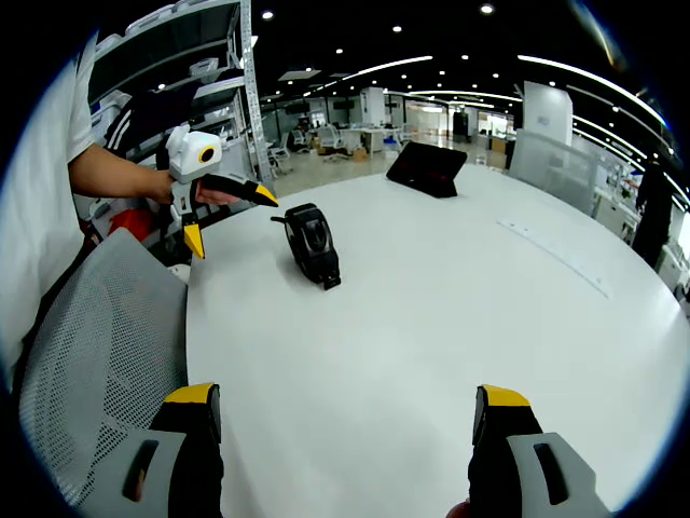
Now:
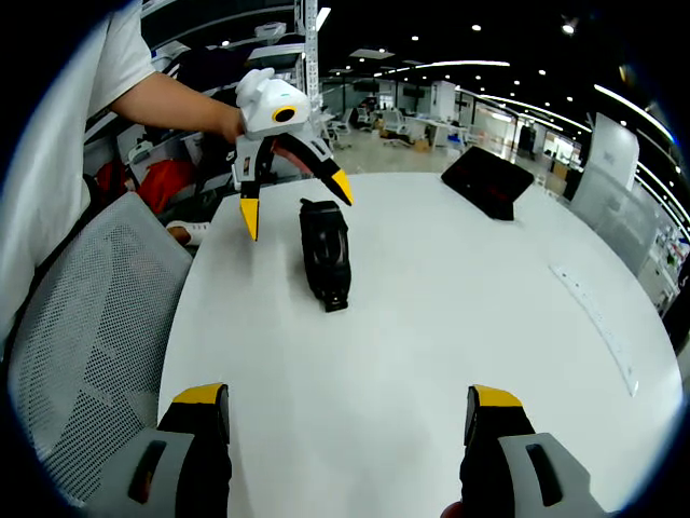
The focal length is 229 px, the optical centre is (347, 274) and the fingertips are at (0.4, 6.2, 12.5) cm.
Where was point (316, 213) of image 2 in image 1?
[301, 212]
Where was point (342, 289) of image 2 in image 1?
[334, 270]
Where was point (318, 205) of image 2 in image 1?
[300, 207]
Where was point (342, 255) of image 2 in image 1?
[328, 242]
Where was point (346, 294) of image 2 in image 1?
[338, 272]
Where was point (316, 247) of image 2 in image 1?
[307, 237]
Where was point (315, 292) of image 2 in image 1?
[311, 278]
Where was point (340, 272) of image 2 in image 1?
[328, 256]
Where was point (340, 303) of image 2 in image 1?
[335, 280]
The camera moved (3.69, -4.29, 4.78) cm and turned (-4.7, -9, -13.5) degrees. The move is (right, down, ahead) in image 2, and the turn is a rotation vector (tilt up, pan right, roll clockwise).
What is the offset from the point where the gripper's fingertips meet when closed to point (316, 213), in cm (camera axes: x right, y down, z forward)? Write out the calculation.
In image 1: (301, 212)
Lens distortion: small
Without the rotation = (301, 212) rotated by (4.7, 9, 13.5) degrees = (355, 187)
Disparity in x = 355 - 316 = 39 px
Pixels from centre = 355 - 347 = 8 px
Depth = (focal length * move right - pixels from centre * move ahead) / disparity = (229 * 3.69 - 8 * 4.78) / 39 = (845.01 - 38.24) / 39 = 806.77 / 39 = 20.7 cm
Right of the camera ~ -2.9 cm
Down from the camera ~ -5.8 cm
Offset = (right, down, depth) - fingertips = (-2.9, -5.8, 20.7) - (0.4, 6.2, 12.5) = (-3.3, -12.0, 8.2) cm
Between the fingers? no
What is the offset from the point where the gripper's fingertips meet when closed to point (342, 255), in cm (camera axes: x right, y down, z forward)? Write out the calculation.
In image 1: (328, 242)
Lens distortion: small
Without the rotation = (328, 242) rotated by (4.7, 9, 13.5) degrees = (374, 223)
Disparity in x = 374 - 342 = 32 px
Pixels from centre = 374 - 347 = 27 px
Depth = (focal length * move right - pixels from centre * move ahead) / disparity = (229 * 3.69 - 27 * 4.78) / 32 = (845.01 - 129.06) / 32 = 715.95 / 32 = 22.4 cm
Right of the camera = (x - centre x) * depth / focal length = (342 - 347) * 22.4 / 229 = -0.5 cm
Down from the camera = (y - centre y) * depth / focal length = (255 - 274) * 22.4 / 229 = -1.9 cm
Offset = (right, down, depth) - fingertips = (-0.5, -1.9, 22.4) - (0.4, 6.2, 12.5) = (-0.9, -8.1, 9.9) cm
Between the fingers? no
